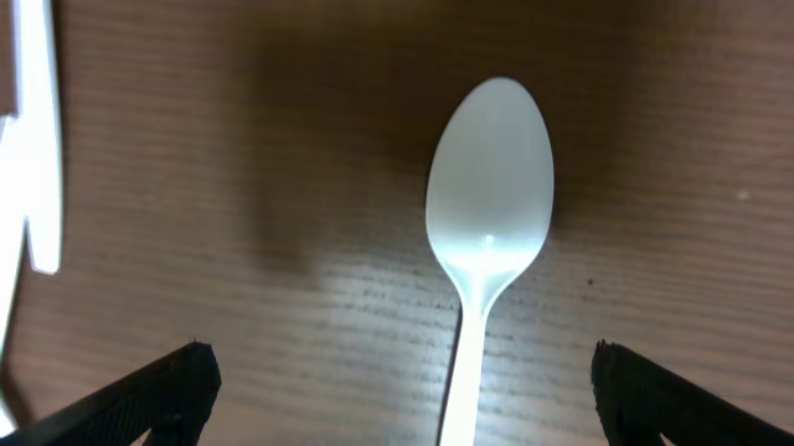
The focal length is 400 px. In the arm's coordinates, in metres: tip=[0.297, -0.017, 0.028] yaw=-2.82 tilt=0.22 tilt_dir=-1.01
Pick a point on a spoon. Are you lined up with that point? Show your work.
Spoon: at (491, 172)
Where the gripper would land: (402, 297)
Gap right in the picture ≈ 0.026 m
Gap up in the picture ≈ 0.043 m
Picture right, in the arm's axes = (cos(yaw), sin(yaw)) = (cos(-2.82), sin(-2.82)) = (-0.949, -0.316)
Picture up, in the arm's axes = (-sin(yaw), cos(yaw)) = (0.316, -0.949)
Move = gap right * picture right + gap up * picture up = 0.026 * (-0.949, -0.316) + 0.043 * (0.316, -0.949) = (-0.011, -0.049) m
Goal = tip + move = (0.297, -0.017) + (-0.011, -0.049) = (0.286, -0.066) m
Length of the move = sqrt((-0.011)^2 + (-0.049)^2) = 0.050 m
Lined up (within 0.02 m)? 0.050 >= 0.02, so no
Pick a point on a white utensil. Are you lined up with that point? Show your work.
White utensil: at (31, 129)
Where the gripper would land: (402, 297)
Gap right in the picture ≈ -0.117 m
Gap up in the picture ≈ 0.053 m
Picture right, in the arm's axes = (cos(yaw), sin(yaw)) = (cos(-2.82), sin(-2.82)) = (-0.949, -0.316)
Picture up, in the arm's axes = (-sin(yaw), cos(yaw)) = (0.316, -0.949)
Move = gap right * picture right + gap up * picture up = -0.117 * (-0.949, -0.316) + 0.053 * (0.316, -0.949) = (0.128, -0.013) m
Goal = tip + move = (0.297, -0.017) + (0.128, -0.013) = (0.425, -0.030) m
Length of the move = sqrt(0.128^2 + (-0.013)^2) = 0.129 m
Lined up (within 0.02 m)? 0.129 >= 0.02, so no
